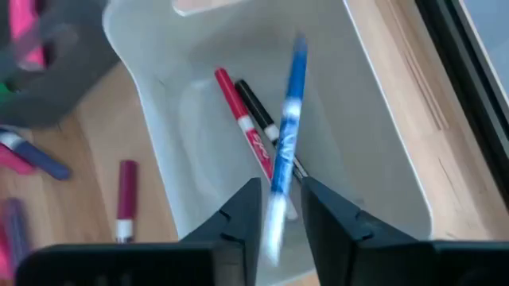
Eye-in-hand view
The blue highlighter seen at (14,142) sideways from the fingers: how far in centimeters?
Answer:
left: 20.0 cm
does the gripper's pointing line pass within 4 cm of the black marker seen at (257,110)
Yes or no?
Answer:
yes
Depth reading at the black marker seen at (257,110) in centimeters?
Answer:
20.3 cm
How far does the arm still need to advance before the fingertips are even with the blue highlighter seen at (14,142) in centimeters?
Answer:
8.9 cm
